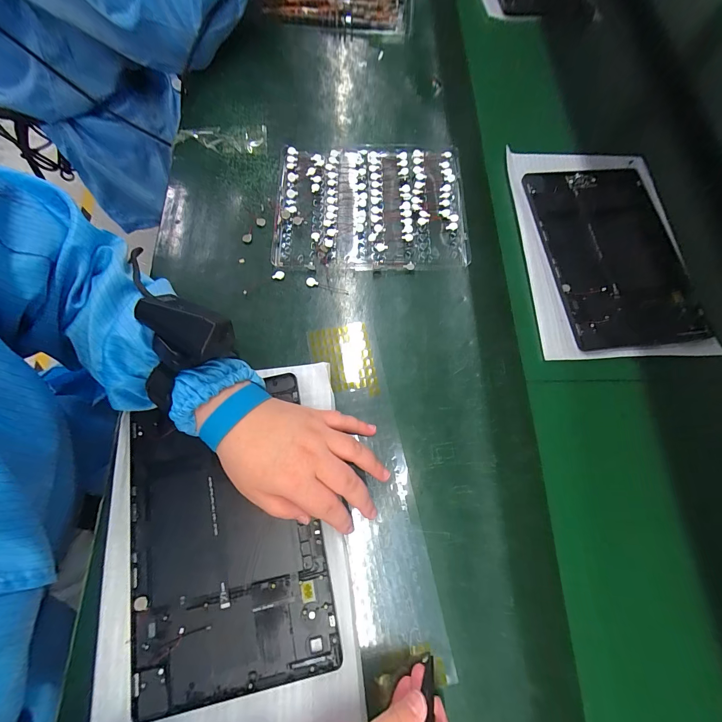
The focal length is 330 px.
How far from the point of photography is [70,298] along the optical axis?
259 millimetres

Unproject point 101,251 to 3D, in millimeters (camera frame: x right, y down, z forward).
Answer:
(-215, -91, 269)

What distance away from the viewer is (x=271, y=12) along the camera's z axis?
494mm

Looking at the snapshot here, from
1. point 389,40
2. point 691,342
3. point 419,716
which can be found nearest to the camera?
point 419,716

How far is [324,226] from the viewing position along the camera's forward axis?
36.6 centimetres

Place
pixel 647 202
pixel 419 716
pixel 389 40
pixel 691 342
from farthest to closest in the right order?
pixel 389 40
pixel 647 202
pixel 691 342
pixel 419 716

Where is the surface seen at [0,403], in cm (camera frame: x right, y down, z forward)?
(-22.0, 2.6, 19.8)

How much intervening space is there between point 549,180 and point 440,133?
14.7 centimetres

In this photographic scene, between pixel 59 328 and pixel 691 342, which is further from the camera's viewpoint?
pixel 691 342

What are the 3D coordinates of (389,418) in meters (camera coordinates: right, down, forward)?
(0.028, 0.055, 0.314)

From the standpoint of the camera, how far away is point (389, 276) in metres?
0.363

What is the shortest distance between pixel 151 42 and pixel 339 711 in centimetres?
72.1

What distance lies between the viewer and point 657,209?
1.297 feet

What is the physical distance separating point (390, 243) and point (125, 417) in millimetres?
314

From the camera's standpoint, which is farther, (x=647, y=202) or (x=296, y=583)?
(x=647, y=202)

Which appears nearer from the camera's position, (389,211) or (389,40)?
(389,211)

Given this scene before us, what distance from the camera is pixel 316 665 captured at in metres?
0.248

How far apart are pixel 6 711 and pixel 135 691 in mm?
72

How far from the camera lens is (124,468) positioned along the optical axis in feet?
0.954

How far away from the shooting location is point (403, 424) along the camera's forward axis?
312 mm

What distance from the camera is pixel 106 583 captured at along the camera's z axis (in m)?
0.264

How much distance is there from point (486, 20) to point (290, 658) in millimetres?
786

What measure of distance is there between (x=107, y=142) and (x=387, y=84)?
49.7cm
